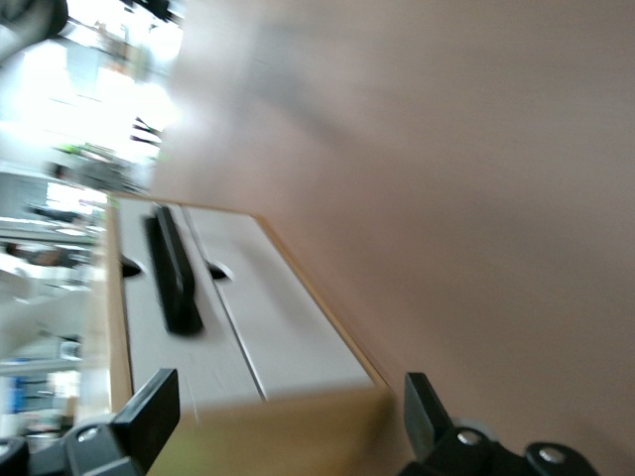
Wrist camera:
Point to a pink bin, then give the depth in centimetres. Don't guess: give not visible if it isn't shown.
not visible

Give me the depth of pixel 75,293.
83.8 cm

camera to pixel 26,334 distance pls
75.6 cm

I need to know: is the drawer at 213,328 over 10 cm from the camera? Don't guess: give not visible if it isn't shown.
yep

